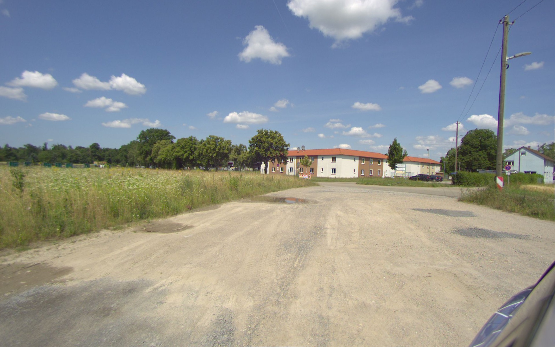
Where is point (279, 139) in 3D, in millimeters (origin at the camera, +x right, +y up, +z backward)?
(1244, 5842, -57367)

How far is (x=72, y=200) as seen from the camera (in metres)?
7.48

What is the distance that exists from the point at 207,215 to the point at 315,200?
7.24 meters

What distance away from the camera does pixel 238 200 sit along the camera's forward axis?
13897 millimetres

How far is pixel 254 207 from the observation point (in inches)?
450

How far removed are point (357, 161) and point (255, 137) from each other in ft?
94.8

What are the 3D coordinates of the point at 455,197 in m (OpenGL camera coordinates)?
(10.79, -1.52, -16.99)

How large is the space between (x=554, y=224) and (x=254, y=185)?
14.1 metres

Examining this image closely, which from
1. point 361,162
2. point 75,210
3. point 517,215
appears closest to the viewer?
point 75,210

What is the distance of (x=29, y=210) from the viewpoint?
585 centimetres

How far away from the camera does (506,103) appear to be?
13149 mm

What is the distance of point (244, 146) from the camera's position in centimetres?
6900

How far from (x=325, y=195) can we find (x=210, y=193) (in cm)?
823

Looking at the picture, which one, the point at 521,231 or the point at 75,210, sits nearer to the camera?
the point at 75,210

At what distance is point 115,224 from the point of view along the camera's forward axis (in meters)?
7.03

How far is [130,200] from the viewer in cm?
883

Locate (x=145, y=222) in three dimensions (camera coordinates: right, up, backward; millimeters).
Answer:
(-3467, -1357, -7778)

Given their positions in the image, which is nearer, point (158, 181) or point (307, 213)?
point (307, 213)

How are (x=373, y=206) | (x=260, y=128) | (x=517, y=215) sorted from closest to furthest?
(x=517, y=215) → (x=373, y=206) → (x=260, y=128)

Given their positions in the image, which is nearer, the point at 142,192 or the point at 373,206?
the point at 142,192

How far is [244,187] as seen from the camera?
1678 centimetres

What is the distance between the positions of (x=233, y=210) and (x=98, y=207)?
4.36m

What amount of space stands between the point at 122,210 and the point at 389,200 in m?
12.3
